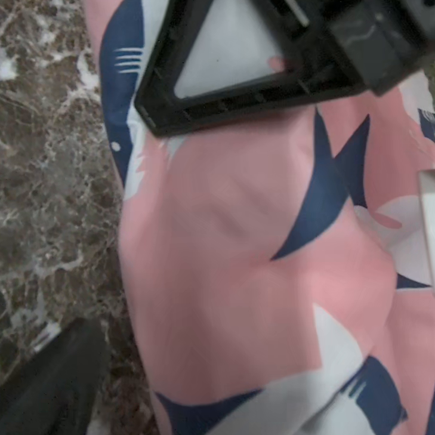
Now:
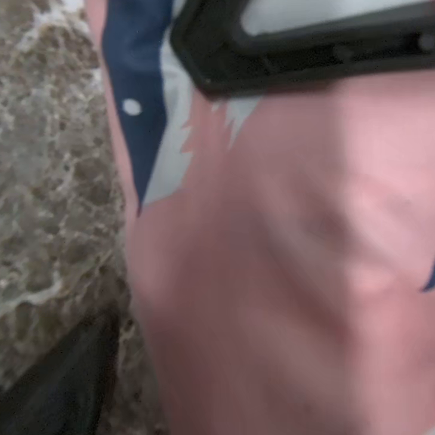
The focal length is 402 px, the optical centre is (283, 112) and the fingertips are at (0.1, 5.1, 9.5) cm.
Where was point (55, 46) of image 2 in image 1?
[79, 110]
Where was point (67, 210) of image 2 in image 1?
[86, 210]
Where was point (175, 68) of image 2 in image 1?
[135, 121]
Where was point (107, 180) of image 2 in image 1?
[111, 192]
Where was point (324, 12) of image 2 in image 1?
[218, 83]
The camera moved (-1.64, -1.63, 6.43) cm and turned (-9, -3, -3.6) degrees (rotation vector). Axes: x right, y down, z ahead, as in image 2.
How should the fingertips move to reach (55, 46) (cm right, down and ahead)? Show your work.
In image 1: (79, 110)
Lens distortion: small
With the camera's turn undone = (79, 110) rotated by (9, 3, 3.6) degrees = (104, 35)
Parallax in x = 104 − 55 = 49 px
Pixels from centre = 104 − 283 = -179 px
Depth = (focal length × move right − pixels from centre × move ahead) / parallax = (402 × (-1.64) − (-179) × 6.43) / 49 = (-659.28 − (-1150.97)) / 49 = 491.69 / 49 = 10.0 cm
Right of the camera = (x − centre x) × depth / focal length = (55 − 283) × 10.0 / 402 = -5.7 cm
Down from the camera = (y − centre y) × depth / focal length = (46 − 112) × 10.0 / 402 = -1.6 cm
From the fingertips = (right, down, depth) − fingertips = (-5.7, -1.6, 10.0) − (0.1, 5.1, 9.5) = (-5.8, -6.7, 0.5) cm
Between the fingers? no
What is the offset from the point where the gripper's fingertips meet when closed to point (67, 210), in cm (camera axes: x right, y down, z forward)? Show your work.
In image 1: (86, 210)
Lens distortion: small
With the camera's turn undone = (86, 210) rotated by (9, 3, 3.6) degrees = (112, 132)
Parallax in y = 132 − 210 = -78 px
Pixels from centre = 132 − 112 = 20 px
Depth = (focal length × move down − pixels from centre × move ahead) / parallax = (402 × (-1.63) − 20 × 6.43) / (-78) = (-655.26 − 128.6) / (-78) = -783.86 / (-78) = 10.0 cm
Right of the camera ≈ -5.3 cm
Down from the camera ≈ 2.3 cm
From the fingertips = (right, down, depth) − fingertips = (-5.3, 2.3, 10.0) − (0.1, 5.1, 9.5) = (-5.4, -2.8, 0.5) cm
Between the fingers? no
